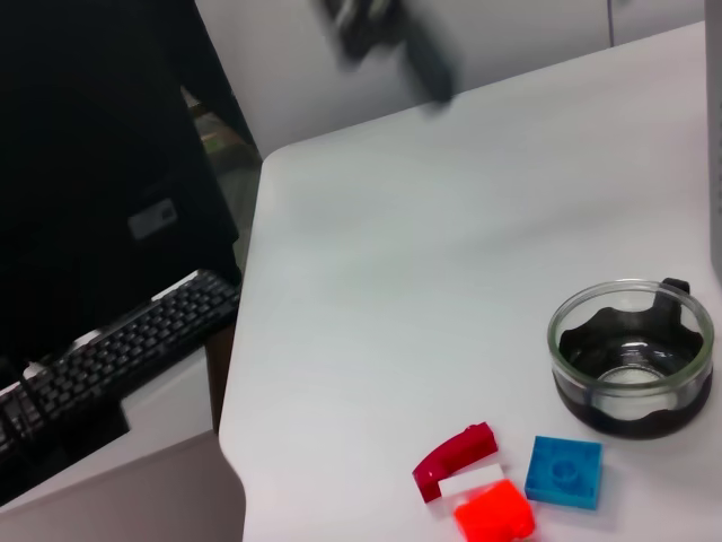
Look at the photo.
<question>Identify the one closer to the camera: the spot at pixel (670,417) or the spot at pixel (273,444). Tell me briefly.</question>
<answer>I'd say the spot at pixel (670,417).</answer>
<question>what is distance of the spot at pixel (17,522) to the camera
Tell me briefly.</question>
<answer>The camera is 74.0 cm from the spot at pixel (17,522).</answer>
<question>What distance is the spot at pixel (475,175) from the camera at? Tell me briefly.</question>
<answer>Around 57.3 cm.</answer>
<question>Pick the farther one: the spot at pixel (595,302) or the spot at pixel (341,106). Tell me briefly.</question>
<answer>That would be the spot at pixel (341,106).</answer>
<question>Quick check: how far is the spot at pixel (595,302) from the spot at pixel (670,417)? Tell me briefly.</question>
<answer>7.3 cm</answer>
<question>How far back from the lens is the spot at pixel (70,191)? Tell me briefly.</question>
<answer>67.6 cm or so.</answer>
